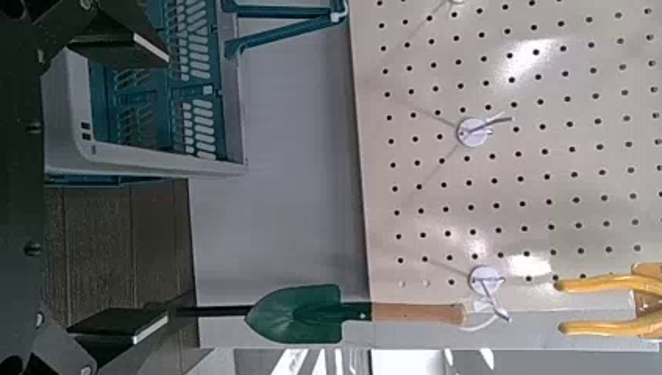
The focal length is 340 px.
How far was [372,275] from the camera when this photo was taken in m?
0.416

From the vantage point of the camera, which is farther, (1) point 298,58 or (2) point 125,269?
(1) point 298,58

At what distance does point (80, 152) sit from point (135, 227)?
0.909 feet

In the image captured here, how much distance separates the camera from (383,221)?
415 millimetres

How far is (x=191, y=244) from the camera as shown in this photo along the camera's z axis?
501 millimetres

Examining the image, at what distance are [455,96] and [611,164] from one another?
0.620 feet

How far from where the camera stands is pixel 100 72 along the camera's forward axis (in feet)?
1.160

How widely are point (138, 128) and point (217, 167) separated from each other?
0.153m

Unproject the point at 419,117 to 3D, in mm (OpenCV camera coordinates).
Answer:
(105, -87, 409)

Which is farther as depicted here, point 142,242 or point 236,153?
point 142,242

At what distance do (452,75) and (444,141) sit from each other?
0.261ft

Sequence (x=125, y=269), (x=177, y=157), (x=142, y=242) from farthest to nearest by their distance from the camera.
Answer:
1. (x=142, y=242)
2. (x=125, y=269)
3. (x=177, y=157)

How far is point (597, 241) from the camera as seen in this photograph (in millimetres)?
379

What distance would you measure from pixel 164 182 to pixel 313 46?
274mm

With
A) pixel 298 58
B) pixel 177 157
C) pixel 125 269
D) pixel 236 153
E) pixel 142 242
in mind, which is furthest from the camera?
pixel 298 58

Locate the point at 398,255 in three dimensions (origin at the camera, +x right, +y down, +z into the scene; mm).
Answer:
(81, 80, 411)

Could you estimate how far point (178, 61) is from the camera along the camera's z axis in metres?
0.347

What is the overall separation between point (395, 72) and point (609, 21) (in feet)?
0.791

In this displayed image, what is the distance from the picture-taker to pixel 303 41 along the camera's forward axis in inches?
18.47

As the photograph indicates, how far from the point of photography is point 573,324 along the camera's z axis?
0.966 feet

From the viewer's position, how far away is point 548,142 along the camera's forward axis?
1.268 feet

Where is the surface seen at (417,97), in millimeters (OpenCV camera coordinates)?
(103, -112, 410)
